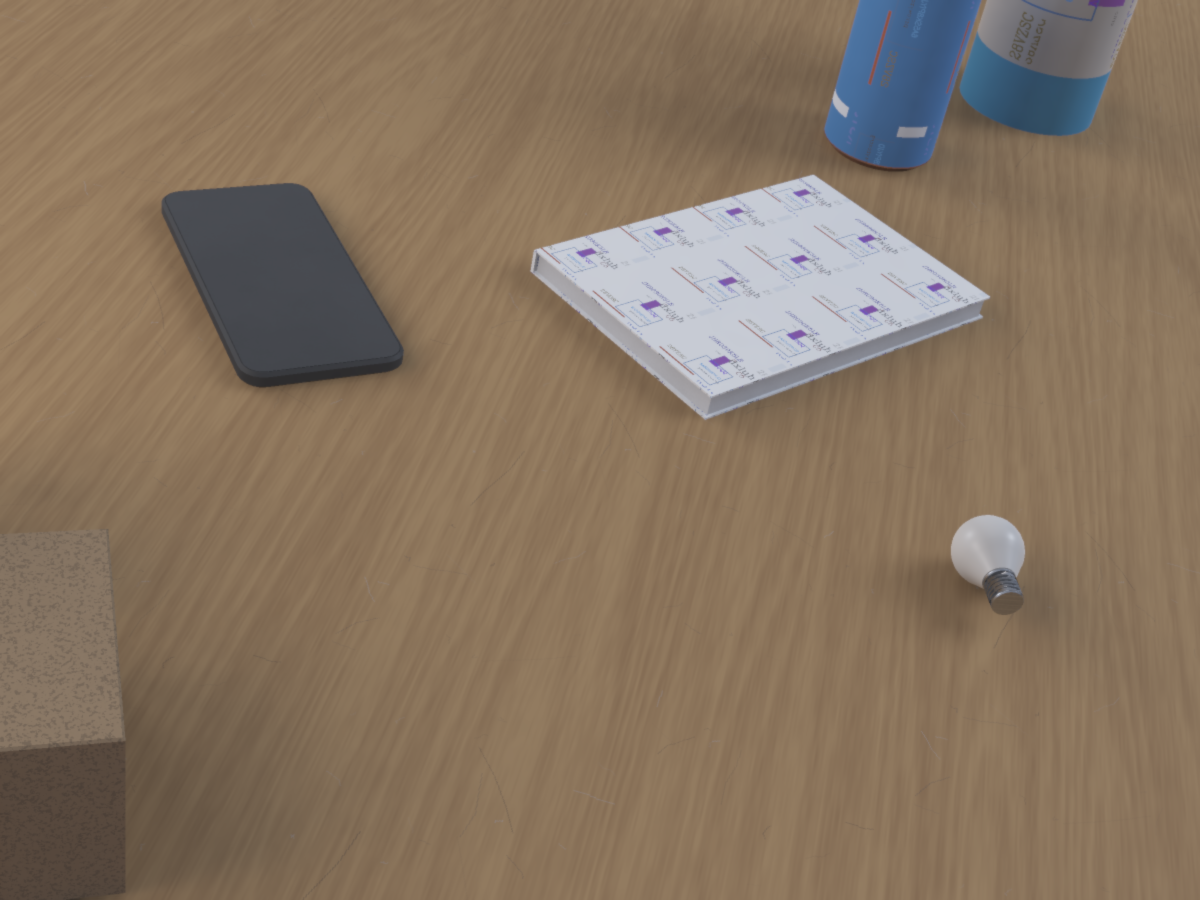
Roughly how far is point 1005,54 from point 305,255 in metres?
0.49

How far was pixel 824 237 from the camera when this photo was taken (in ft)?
2.99

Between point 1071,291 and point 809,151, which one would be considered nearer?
point 1071,291

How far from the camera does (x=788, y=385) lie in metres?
0.82

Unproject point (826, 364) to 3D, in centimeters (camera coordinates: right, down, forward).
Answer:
(10.9, -4.1, 83.0)

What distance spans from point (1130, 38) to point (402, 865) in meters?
0.92

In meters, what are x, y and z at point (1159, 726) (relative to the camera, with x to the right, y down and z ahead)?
(0.220, 0.109, 0.677)

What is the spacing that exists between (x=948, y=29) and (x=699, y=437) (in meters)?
0.33

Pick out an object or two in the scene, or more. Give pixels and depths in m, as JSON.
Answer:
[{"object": "phone", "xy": [279, 285], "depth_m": 0.801}]

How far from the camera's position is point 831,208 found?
939 mm

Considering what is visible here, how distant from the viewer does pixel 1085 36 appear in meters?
1.05

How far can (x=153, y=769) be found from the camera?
1.894 ft

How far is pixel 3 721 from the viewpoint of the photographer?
0.49 m

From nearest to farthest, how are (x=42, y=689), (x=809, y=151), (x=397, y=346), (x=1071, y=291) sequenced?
(x=42, y=689) < (x=397, y=346) < (x=1071, y=291) < (x=809, y=151)

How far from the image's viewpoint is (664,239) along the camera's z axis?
2.895 feet

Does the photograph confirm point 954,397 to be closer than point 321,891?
No

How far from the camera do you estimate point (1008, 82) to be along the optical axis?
3.539 feet

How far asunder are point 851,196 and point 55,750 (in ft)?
2.04
